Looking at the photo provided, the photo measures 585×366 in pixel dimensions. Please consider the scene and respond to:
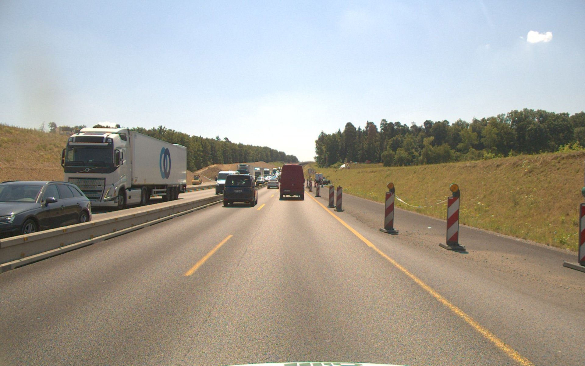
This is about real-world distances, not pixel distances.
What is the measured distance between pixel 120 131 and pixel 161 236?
14.0 meters

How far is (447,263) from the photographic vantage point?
9.44 m

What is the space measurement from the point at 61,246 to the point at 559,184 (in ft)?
67.5

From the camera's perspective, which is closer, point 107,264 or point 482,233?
point 107,264

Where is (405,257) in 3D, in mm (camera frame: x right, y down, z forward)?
(2220, 1512, 10094)

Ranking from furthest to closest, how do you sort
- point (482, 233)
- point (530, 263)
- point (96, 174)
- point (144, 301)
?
point (96, 174)
point (482, 233)
point (530, 263)
point (144, 301)

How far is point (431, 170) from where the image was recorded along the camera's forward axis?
45.4m

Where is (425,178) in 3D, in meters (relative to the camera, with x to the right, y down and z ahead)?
(11.44, -0.10, 43.82)

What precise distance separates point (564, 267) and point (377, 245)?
13.5 ft

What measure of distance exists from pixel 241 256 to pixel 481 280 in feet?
15.2

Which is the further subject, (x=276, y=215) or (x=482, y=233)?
(x=276, y=215)

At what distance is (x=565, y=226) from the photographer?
17.1m

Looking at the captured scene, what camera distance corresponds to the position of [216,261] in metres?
9.38

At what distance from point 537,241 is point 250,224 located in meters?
9.06

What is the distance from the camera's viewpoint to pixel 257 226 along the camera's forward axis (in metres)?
16.5

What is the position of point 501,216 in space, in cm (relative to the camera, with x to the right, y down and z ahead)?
(940, 158, 2259)

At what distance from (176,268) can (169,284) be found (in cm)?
131

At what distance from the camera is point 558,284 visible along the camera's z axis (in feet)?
25.1

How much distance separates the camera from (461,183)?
111 ft

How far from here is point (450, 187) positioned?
35.0 m

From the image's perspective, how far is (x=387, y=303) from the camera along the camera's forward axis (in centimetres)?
628

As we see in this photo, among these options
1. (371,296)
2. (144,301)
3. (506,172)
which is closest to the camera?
(144,301)

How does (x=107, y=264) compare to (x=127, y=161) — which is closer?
(x=107, y=264)
